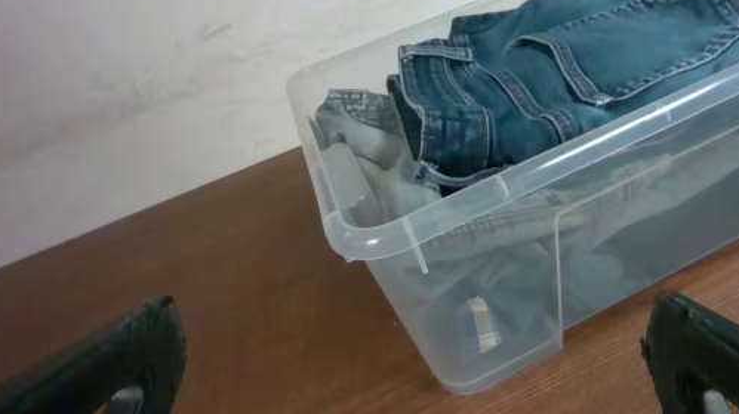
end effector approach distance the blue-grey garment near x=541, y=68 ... 10.1 inches.
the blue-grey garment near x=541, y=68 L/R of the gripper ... Right.
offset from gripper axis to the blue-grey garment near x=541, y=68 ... Right 3.4 inches / down 1.0 inches.
